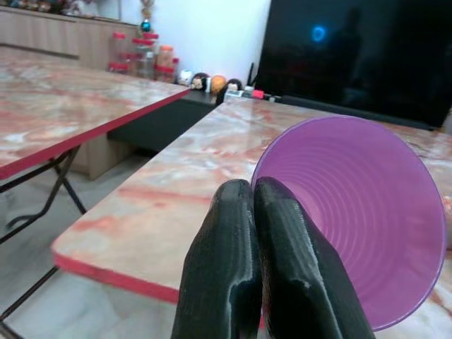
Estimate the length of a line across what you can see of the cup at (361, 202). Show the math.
True span ≈ 7.5 cm
Endpoints: (296, 124), (432, 287)
Span in pixels = √((432 − 296)² + (287 − 124)²) = 212 px
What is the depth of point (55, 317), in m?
0.910
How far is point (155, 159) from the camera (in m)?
0.439
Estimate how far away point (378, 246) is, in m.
0.125
